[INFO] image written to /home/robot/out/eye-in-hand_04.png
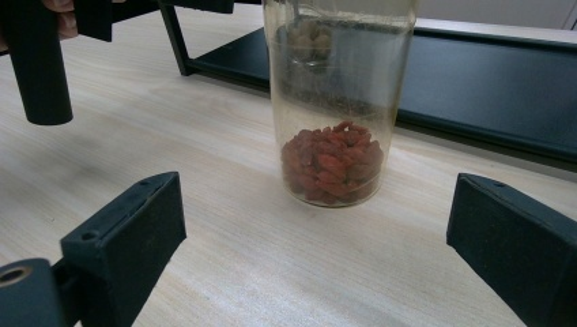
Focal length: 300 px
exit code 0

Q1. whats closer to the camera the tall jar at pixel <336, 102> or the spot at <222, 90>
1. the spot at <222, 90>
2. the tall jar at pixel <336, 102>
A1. 2

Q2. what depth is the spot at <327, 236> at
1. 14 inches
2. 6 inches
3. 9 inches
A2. 2

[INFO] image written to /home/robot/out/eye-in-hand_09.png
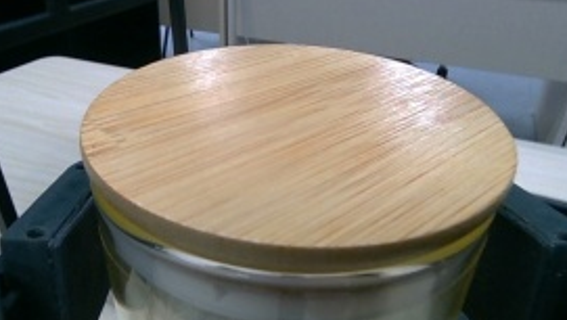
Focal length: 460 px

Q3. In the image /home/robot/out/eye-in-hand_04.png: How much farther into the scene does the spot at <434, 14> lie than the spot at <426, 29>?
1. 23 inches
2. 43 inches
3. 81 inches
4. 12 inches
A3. 2

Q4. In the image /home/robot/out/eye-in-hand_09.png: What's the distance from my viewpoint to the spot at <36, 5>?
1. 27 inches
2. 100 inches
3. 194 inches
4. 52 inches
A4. 4

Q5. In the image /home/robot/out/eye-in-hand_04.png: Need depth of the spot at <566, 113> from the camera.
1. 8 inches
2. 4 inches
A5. 1

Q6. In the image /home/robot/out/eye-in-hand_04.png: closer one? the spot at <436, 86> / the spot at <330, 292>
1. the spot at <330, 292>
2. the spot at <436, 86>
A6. 1

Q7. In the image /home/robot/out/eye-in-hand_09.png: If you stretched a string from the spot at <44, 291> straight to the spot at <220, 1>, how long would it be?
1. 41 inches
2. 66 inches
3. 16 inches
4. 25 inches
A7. 2

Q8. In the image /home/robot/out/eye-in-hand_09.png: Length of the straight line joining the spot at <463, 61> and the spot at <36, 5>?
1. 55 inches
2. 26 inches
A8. 1

